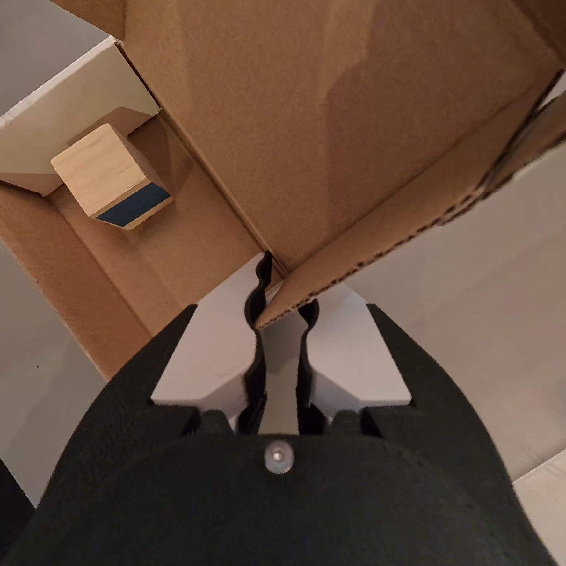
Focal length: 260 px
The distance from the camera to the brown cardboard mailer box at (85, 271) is 16 cm.
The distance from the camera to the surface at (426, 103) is 7 cm.
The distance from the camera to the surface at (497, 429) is 18 cm.
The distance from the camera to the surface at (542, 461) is 18 cm.
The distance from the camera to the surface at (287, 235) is 12 cm.
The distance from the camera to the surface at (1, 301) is 18 cm.
